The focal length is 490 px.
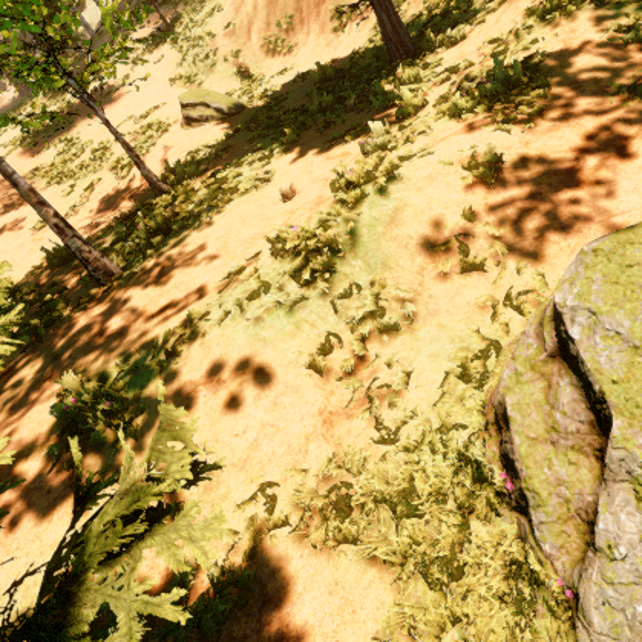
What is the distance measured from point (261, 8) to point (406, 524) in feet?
61.8

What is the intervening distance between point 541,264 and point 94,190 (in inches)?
532

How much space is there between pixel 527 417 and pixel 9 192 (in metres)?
19.0

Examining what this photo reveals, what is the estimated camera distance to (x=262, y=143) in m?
11.2

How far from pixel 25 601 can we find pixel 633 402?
5.69 metres

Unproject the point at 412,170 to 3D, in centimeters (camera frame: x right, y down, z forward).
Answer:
(115, -188, 584)

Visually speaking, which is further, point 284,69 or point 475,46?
point 284,69

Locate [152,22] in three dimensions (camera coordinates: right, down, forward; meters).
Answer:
(-8.61, -15.43, 24.47)

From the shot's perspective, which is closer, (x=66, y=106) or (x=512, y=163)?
(x=512, y=163)

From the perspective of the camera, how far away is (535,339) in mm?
3637

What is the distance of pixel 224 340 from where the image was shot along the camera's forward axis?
19.7 feet

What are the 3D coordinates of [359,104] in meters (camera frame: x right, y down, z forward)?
(0.85, -4.77, 10.27)

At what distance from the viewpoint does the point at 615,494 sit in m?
2.84

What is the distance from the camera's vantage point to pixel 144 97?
18.5 m

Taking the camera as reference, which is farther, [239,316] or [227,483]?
[239,316]

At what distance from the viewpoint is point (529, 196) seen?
536 centimetres

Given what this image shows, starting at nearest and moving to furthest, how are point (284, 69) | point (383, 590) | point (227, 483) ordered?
point (383, 590) < point (227, 483) < point (284, 69)

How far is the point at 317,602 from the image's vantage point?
156 inches

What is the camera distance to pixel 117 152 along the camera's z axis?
50.8 ft

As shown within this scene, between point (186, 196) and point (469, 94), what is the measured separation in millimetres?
6115

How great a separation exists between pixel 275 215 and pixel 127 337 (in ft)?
9.62

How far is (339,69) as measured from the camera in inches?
527

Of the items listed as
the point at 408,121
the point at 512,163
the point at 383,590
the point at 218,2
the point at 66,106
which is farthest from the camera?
the point at 66,106
